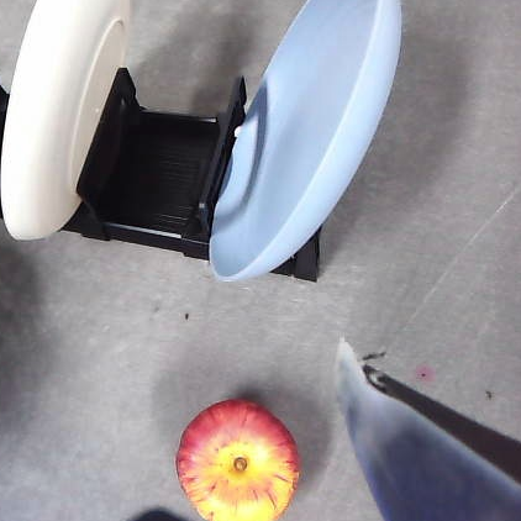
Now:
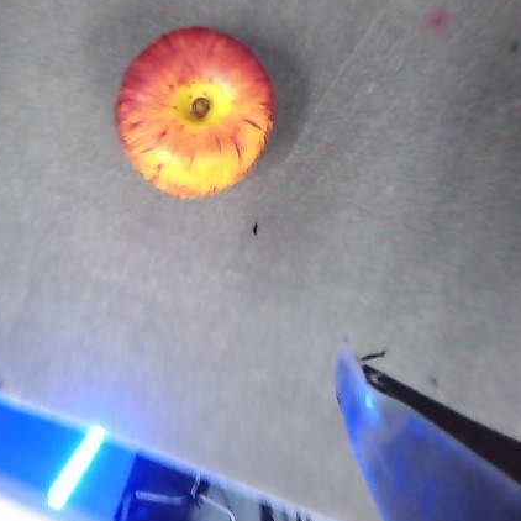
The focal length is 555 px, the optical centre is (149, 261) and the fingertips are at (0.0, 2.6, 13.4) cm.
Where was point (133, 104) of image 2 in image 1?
[189, 463]
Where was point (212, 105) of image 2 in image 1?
[249, 463]
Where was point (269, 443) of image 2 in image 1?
out of view
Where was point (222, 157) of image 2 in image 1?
[260, 505]
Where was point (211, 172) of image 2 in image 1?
[253, 517]
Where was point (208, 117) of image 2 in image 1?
[246, 472]
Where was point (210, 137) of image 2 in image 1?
[249, 490]
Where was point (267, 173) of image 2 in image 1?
[304, 500]
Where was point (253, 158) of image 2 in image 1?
[286, 502]
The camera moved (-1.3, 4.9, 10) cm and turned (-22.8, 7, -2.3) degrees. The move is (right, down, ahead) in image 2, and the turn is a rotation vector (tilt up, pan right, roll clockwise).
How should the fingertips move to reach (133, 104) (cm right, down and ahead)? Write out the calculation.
Same point in image 1: (189, 463)
Lens distortion: small
With the camera's turn undone = (189, 463) rotated by (22.8, -7, 2.3) degrees = (117, 234)
Parallax in y = 234 − 104 = 130 px
Pixels from centre = 234 − 261 = -27 px
Depth = (focal length × move down − pixels from centre × move ahead) / parallax = (555 × 4.9 − (-27) × 10) / 130 = (2719.5 − (-270)) / 130 = 2989.5 / 130 = 23.0 cm
Right of the camera = (x − centre x) × depth / focal length = (133 − 149) × 23.0 / 555 = -0.7 cm
Down from the camera = (y − centre y) × depth / focal length = (104 − 261) × 23.0 / 555 = -6.5 cm
Offset = (right, down, depth) − fingertips = (-0.7, -6.5, 23.0) − (0.0, 2.6, 13.4) = (-0.7, -9.1, 9.6) cm
Would closing now pinch that exact spot? no
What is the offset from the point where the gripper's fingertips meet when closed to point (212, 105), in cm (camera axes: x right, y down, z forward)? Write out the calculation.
Same point in image 1: (249, 463)
Lens distortion: small
With the camera's turn undone = (249, 463) rotated by (22.8, -7, 2.3) degrees = (172, 235)
Parallax in y = 235 − 105 = 130 px
Pixels from centre = 235 − 261 = -26 px
Depth = (focal length × move down − pixels from centre × move ahead) / parallax = (555 × 4.9 − (-26) × 10) / 130 = (2719.5 − (-260)) / 130 = 2979.5 / 130 = 22.9 cm
Right of the camera = (x − centre x) × depth / focal length = (212 − 149) × 22.9 / 555 = 2.6 cm
Down from the camera = (y − centre y) × depth / focal length = (105 − 261) × 22.9 / 555 = -6.4 cm
Offset = (right, down, depth) − fingertips = (2.6, -6.4, 22.9) − (0.0, 2.6, 13.4) = (2.6, -9.0, 9.5) cm
Would closing now pinch that exact spot? no
